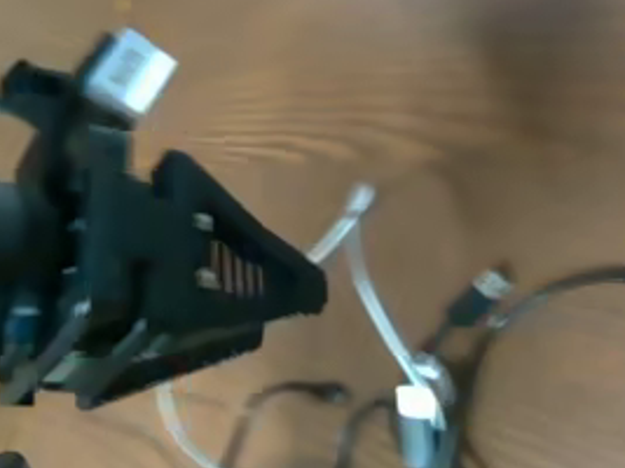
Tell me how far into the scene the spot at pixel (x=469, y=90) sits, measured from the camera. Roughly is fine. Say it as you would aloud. Forty-three centimetres.
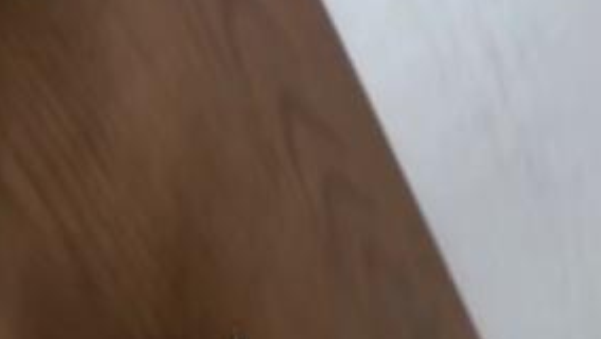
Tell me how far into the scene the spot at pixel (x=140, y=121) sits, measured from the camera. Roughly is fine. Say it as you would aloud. Forty-nine centimetres.
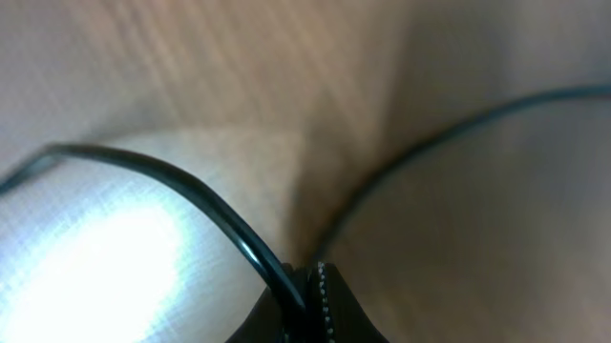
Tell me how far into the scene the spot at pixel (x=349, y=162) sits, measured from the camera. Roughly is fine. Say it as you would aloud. Thirteen centimetres.
